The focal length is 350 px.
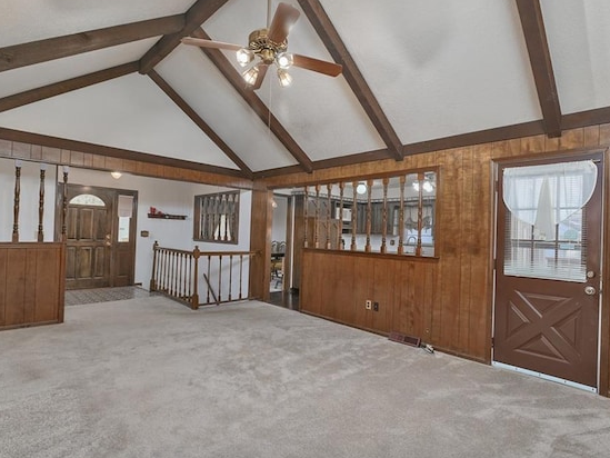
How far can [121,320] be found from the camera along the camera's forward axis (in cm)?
493

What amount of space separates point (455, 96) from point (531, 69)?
2.27 ft

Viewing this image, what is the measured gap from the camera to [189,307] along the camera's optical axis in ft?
19.5

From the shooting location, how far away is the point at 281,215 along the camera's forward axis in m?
9.34

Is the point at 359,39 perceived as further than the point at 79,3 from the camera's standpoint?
Yes

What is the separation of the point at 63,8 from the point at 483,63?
3463mm

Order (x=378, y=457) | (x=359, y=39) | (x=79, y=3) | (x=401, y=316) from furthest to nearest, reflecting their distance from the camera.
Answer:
1. (x=401, y=316)
2. (x=359, y=39)
3. (x=79, y=3)
4. (x=378, y=457)

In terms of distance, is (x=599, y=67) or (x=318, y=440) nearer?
(x=318, y=440)

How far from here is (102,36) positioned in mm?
3246

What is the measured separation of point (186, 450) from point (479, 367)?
9.48 feet

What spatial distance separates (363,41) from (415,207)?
4.72 metres

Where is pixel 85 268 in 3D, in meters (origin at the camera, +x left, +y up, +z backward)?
(4.52, -0.81, -7.25)

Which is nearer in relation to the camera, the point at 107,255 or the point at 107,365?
the point at 107,365

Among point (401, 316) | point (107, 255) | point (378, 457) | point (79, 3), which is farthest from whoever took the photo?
point (107, 255)

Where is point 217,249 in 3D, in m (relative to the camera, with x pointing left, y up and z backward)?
(1.87, -0.44, -7.50)

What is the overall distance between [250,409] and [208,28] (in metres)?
3.97

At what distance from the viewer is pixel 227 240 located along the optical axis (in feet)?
23.8

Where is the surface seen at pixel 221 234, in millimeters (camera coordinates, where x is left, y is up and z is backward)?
(1771, -106, -7482)

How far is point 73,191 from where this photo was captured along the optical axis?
23.0ft

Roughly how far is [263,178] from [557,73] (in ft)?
15.3

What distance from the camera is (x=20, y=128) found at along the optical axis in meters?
4.30

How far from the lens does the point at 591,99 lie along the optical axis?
2.98m

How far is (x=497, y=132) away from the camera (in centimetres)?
359
